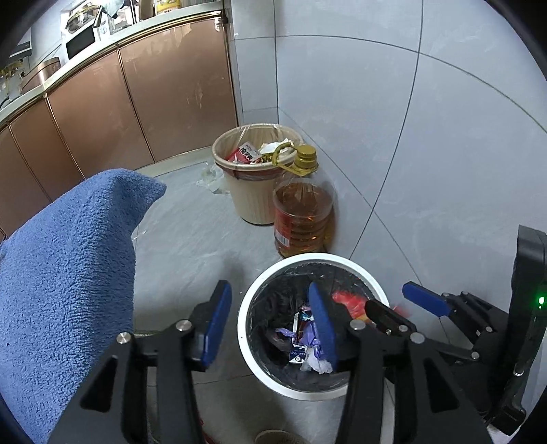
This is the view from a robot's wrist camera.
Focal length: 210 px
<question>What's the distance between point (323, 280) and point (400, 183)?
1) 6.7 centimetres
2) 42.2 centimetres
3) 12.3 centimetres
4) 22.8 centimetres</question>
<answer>4) 22.8 centimetres</answer>
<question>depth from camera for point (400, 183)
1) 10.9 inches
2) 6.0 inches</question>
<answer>1) 10.9 inches</answer>
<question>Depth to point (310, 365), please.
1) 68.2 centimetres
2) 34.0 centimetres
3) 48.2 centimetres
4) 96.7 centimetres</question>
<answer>2) 34.0 centimetres</answer>
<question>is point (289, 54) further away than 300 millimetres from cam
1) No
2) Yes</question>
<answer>2) Yes</answer>
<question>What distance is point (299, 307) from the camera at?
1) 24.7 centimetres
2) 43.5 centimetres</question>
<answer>2) 43.5 centimetres</answer>
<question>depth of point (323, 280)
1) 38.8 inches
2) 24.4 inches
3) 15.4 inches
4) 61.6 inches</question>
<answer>3) 15.4 inches</answer>
